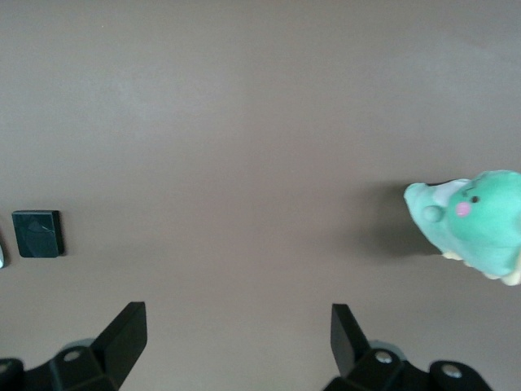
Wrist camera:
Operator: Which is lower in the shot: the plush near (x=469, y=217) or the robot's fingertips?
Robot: the robot's fingertips
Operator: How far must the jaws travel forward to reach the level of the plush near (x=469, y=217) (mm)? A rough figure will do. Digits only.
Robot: 196
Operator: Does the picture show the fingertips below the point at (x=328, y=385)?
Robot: no
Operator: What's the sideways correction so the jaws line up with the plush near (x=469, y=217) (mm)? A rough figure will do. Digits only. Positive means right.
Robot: 250
